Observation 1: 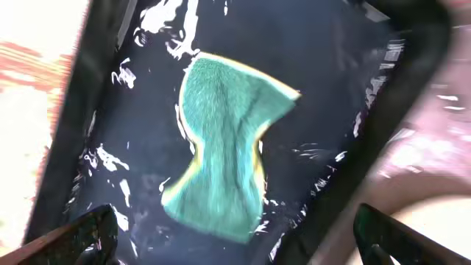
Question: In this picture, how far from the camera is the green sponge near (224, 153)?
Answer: 15.1 cm.

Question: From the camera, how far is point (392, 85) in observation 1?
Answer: 16.0 cm.

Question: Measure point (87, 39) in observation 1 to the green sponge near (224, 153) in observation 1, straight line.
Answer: 9.7 cm.

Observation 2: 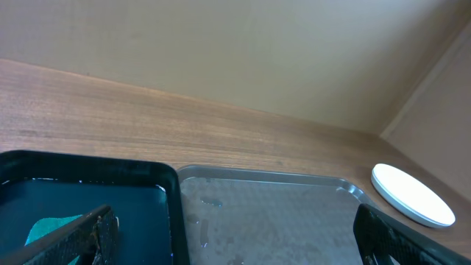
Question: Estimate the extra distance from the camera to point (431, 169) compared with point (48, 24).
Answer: 38.6 cm.

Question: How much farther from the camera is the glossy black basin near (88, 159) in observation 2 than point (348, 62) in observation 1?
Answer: 10.7 cm.

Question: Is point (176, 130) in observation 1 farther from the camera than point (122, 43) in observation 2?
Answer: No.

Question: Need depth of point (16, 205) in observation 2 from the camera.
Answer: 23.6 cm.

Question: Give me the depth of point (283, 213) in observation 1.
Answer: 19.7 cm.

